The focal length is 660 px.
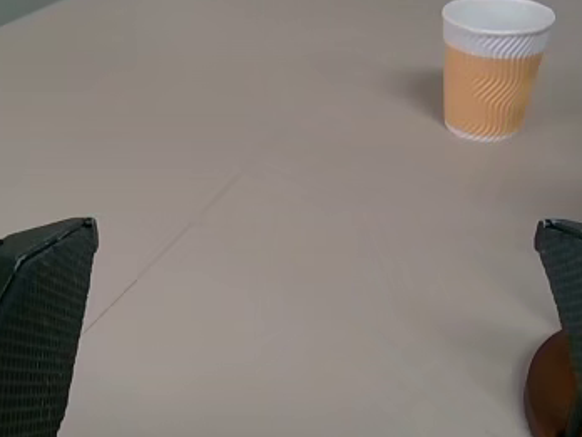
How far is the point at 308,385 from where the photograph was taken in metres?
0.291

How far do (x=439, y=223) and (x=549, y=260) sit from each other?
0.274 metres

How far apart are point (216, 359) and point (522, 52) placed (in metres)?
0.272

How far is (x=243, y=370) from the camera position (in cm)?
29.9

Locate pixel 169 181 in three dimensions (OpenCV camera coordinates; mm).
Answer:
(-80, -24, 427)

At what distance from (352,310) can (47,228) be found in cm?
24.7

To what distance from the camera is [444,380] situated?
0.291 m

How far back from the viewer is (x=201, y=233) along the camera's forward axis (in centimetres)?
38.1

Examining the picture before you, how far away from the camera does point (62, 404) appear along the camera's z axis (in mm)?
88

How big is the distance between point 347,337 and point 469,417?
2.57 inches

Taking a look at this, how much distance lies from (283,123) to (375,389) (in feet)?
0.791

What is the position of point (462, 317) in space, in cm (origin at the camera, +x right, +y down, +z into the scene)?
(8.0, 4.6, 32.0)

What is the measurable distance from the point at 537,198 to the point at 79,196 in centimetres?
27.9

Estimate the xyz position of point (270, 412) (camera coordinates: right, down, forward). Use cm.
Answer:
(-0.9, 8.1, 28.0)

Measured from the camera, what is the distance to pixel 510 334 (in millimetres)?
310

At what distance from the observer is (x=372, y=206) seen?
39.2 cm

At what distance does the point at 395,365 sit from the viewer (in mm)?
299

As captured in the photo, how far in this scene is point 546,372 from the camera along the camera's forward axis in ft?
0.906
